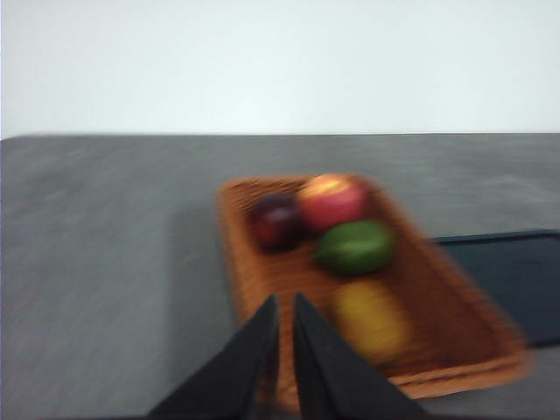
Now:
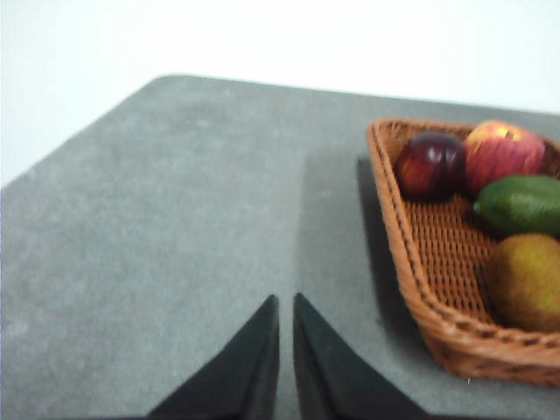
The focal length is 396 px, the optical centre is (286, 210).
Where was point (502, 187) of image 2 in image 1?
[334, 238]
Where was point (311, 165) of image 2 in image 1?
[173, 229]
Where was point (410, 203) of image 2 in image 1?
[267, 256]
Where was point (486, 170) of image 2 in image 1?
[323, 219]
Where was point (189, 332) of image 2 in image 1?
out of view
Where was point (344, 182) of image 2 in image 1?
[207, 242]
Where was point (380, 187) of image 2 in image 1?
[234, 259]
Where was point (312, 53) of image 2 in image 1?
[161, 102]
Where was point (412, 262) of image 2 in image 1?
hidden
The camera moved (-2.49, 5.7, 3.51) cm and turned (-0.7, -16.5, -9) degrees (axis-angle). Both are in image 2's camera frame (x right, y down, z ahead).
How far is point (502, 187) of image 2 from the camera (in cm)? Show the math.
Match in image 1: (334, 238)
Lens distortion: small
Corrected for the turn = (334, 238) rotated by (0.7, 16.5, 9) degrees = (452, 252)
Disparity in y = 252 - 187 = 65 px
Pixels from centre = 252 - 210 = 42 px
Depth = (focal length · move down - pixels from centre · move ahead) / disparity = (396 · 5.7 - 42 · 3.51) / 65 = (2257.2 - 147.42) / 65 = 2109.78 / 65 = 32.5 cm
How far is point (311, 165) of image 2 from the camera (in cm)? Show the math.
Match in image 1: (173, 229)
Lens distortion: small
Corrected for the turn = (173, 229) rotated by (0.7, 16.5, 9) degrees = (288, 215)
Disparity in y = 215 - 165 = 50 px
Pixels from centre = 215 - 210 = 5 px
Depth = (focal length · move down - pixels from centre · move ahead) / disparity = (396 · 5.7 - 5 · 3.51) / 50 = (2257.2 - 17.55) / 50 = 2239.65 / 50 = 44.8 cm
